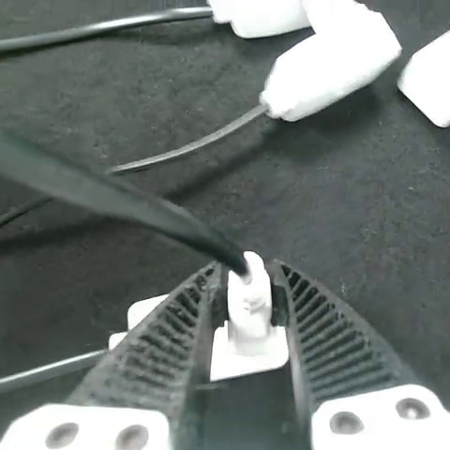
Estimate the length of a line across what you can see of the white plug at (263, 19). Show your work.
Real span ≈ 4.1 cm
Edges: (214, 19), (307, 19)
Span in pixels = 307 - 214 = 93 px
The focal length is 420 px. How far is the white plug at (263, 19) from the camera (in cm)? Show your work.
Distance from the camera = focal length × real span / span in pixels = 420 × 4.1 / 93 = 18.5 cm
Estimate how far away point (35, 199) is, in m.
0.161
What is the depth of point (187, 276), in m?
0.158
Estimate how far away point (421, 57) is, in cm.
18.0
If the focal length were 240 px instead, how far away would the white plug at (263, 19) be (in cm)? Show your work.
Distance from the camera = focal length × real span / span in pixels = 240 × 4.1 / 93 = 10.6 cm
